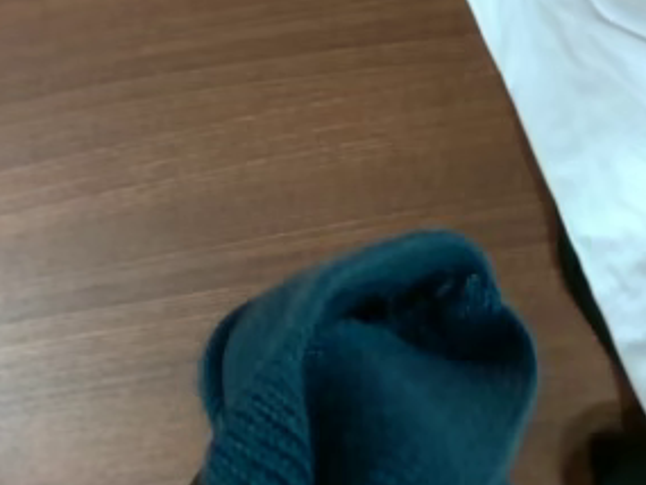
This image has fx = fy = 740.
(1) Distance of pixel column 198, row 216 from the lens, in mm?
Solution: 419 millimeters
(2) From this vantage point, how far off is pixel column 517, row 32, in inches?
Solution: 15.6 inches
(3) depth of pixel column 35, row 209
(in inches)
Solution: 17.0 inches
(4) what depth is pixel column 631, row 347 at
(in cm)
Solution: 37.8 centimeters
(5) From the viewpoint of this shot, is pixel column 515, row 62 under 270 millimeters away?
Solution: no
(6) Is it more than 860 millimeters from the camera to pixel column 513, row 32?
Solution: no
